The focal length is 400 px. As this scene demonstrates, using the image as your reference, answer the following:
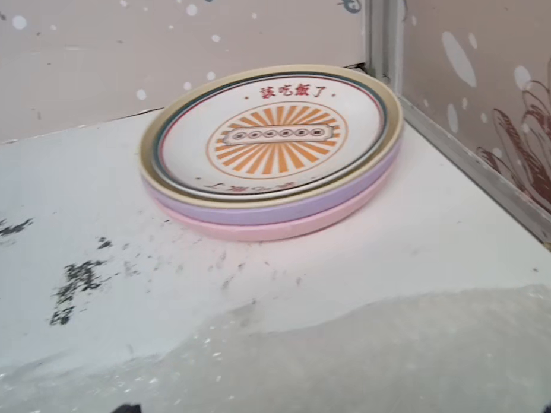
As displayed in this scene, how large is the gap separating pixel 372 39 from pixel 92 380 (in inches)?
17.38

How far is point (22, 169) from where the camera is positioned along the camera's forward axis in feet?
1.303

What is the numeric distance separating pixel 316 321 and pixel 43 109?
1.291ft

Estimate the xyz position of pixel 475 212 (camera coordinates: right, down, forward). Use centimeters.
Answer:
(14.4, 0.4, 26.6)

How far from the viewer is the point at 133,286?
26.8 centimetres

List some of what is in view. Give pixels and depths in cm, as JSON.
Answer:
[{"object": "bubble wrap", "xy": [329, 387], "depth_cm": 19.4}]

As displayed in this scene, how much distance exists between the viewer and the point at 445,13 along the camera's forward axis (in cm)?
37.0

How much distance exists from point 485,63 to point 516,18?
0.179 ft

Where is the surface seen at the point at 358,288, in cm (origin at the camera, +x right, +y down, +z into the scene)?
(5.2, 4.5, 23.6)

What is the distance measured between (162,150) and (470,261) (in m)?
0.230

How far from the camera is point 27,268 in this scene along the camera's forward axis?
0.972ft

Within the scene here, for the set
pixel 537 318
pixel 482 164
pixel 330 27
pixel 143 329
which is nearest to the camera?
pixel 537 318

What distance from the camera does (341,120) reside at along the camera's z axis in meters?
0.324

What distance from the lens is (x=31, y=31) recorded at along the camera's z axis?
1.422ft

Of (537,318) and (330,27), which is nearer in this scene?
(537,318)

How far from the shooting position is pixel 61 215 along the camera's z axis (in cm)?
33.5

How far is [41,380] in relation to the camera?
23.0cm

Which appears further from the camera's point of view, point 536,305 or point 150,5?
point 150,5
